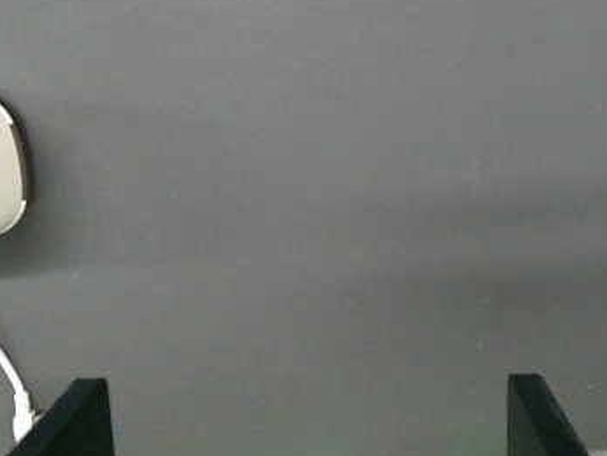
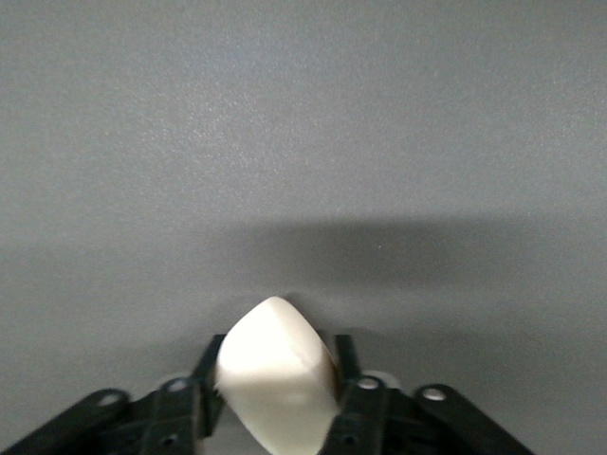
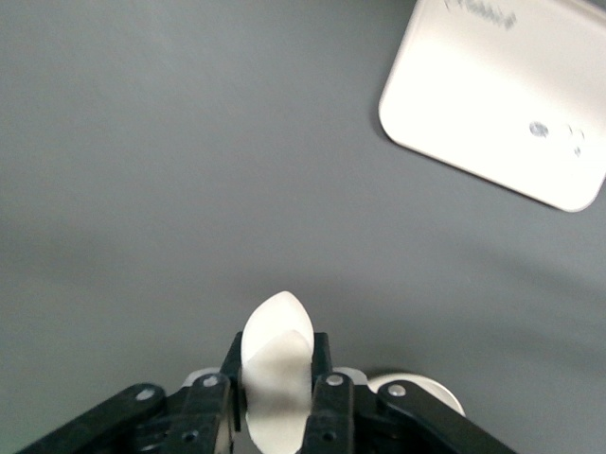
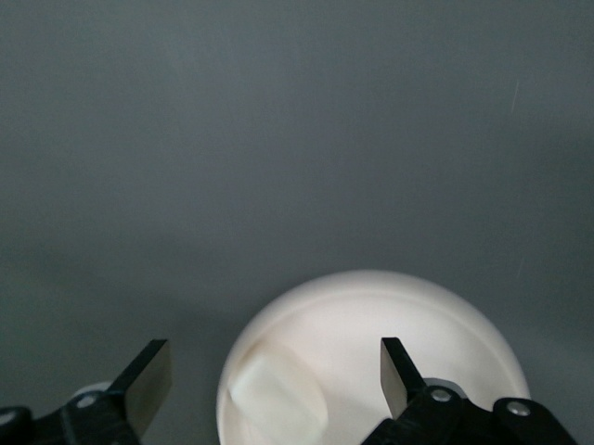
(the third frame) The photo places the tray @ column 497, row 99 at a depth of 17.2 inches.
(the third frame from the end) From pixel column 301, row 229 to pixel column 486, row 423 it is 3.9 inches.
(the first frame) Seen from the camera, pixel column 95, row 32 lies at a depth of 23.4 inches.
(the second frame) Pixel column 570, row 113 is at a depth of 6.2 inches.
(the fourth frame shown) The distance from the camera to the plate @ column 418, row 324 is 9.5 inches.
